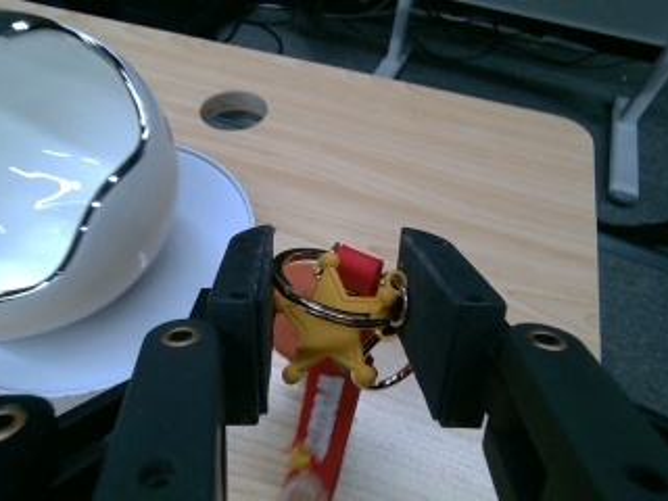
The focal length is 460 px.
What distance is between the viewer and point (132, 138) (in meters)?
0.16

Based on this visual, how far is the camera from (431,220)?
0.901 ft

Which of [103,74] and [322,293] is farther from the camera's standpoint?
[103,74]

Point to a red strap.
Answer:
(318,416)

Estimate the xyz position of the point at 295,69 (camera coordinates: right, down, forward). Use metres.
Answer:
(-0.032, -0.147, 0.368)

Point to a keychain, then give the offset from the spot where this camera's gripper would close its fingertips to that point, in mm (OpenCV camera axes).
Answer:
(332, 307), offset (-1, 6, -16)

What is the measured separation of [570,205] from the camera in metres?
0.29

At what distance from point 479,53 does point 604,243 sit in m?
0.87

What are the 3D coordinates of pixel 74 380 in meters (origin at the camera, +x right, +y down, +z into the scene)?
(-0.109, 0.055, 0.182)

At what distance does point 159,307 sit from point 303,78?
0.23 m

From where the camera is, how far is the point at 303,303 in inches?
3.85

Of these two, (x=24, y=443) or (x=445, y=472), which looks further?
(x=445, y=472)

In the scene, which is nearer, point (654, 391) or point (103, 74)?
point (103, 74)

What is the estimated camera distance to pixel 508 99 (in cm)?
153.2

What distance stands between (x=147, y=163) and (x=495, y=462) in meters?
0.15

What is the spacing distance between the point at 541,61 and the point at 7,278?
1.90 meters

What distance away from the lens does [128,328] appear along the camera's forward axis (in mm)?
200

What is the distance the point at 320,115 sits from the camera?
1.088ft

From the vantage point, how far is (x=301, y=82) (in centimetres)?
35.7
